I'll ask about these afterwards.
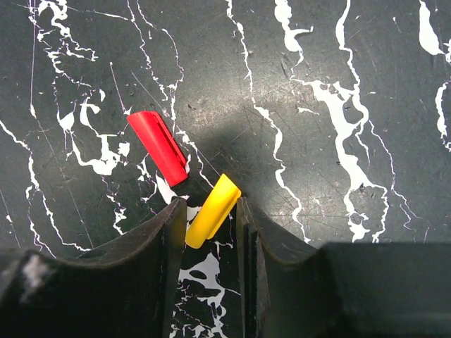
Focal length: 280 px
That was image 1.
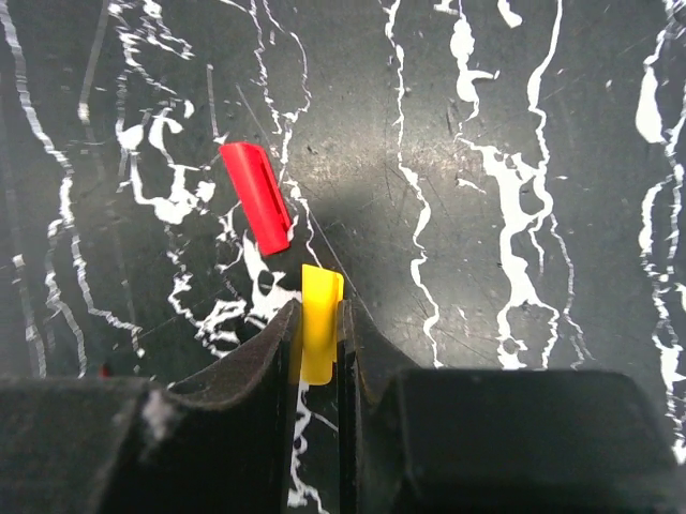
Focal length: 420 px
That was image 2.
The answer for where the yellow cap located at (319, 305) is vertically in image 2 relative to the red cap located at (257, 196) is down.
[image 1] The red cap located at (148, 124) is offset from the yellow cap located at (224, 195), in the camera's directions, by 3.8 cm left, 3.5 cm up and 0.5 cm back.
